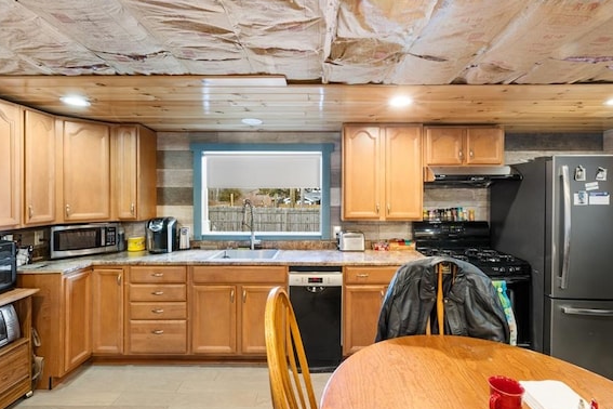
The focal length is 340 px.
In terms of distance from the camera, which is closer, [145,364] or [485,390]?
[485,390]

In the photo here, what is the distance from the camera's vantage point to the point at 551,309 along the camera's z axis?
102 inches

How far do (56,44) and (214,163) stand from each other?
6.81 ft

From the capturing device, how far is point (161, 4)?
1.34 meters

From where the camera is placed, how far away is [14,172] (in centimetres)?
255

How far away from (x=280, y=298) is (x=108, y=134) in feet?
9.19

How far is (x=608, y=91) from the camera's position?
7.10 ft

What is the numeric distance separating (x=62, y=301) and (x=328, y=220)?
237cm

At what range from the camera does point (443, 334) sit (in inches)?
66.7

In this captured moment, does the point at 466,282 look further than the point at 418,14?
Yes

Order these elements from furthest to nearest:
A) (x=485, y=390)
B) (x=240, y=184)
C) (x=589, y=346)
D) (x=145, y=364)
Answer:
(x=240, y=184), (x=145, y=364), (x=589, y=346), (x=485, y=390)

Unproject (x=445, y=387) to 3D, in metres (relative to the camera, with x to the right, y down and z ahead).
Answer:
(0.49, 0.64, 1.19)

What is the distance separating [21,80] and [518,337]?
400 centimetres

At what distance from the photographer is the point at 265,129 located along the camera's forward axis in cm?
355

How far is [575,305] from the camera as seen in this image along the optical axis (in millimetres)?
2549

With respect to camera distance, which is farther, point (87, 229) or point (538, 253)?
point (87, 229)

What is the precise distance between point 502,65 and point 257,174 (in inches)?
97.9

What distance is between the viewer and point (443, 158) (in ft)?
10.6

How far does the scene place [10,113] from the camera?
2.52m

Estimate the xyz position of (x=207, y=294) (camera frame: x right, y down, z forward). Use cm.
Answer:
(-85, 78, 301)

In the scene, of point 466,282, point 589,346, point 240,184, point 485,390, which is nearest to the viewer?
point 485,390

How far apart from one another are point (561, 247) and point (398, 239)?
56.2 inches

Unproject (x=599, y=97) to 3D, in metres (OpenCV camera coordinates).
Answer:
(2.04, -0.74, 2.32)
